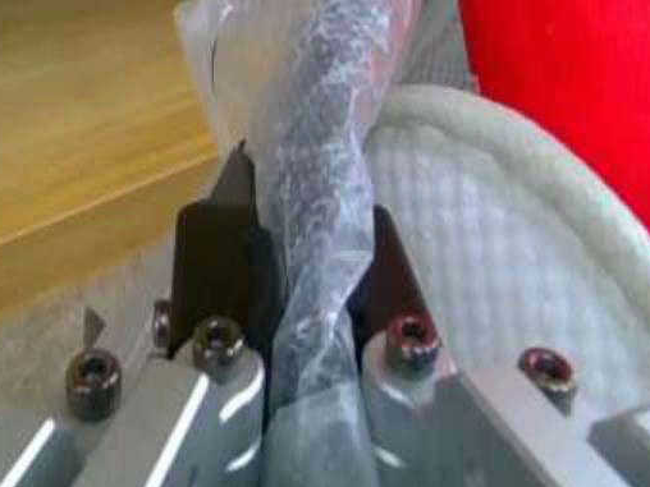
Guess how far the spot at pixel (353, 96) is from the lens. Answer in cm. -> 12.3 cm or so.
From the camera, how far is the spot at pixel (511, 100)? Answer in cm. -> Roughly 20.6 cm from the viewpoint.
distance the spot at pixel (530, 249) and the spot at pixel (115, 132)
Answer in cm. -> 40.6 cm or so.
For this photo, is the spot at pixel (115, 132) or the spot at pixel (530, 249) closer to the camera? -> The spot at pixel (530, 249) is closest.
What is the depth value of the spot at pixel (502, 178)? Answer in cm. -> 19.4 cm or so.
